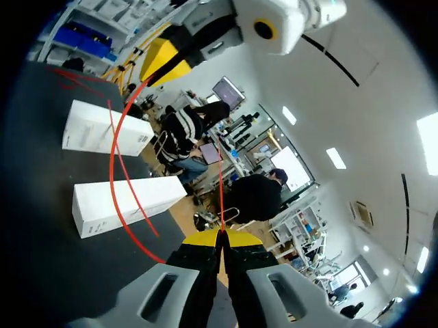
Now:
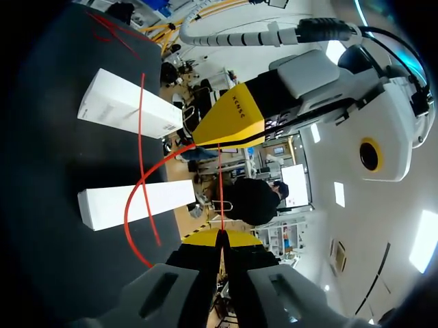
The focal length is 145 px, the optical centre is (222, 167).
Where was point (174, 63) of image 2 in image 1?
[136, 102]
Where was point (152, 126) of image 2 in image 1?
[128, 142]
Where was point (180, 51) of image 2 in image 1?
[137, 89]
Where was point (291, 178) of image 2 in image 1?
[284, 164]
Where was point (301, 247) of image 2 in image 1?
[323, 224]
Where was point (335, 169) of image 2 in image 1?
[321, 138]
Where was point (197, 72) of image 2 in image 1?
[159, 104]
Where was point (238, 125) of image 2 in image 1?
[159, 51]
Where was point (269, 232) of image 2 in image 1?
[287, 225]
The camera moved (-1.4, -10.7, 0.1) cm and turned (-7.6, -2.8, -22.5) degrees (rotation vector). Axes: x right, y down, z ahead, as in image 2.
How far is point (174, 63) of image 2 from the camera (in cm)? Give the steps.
In image 1: (136, 102)
Lens distortion: too large to triangulate
Estimated depth ≈ 152.9 cm
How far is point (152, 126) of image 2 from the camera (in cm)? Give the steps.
In image 1: (128, 142)
Lens distortion: too large to triangulate
Estimated depth ≈ 34.1 cm
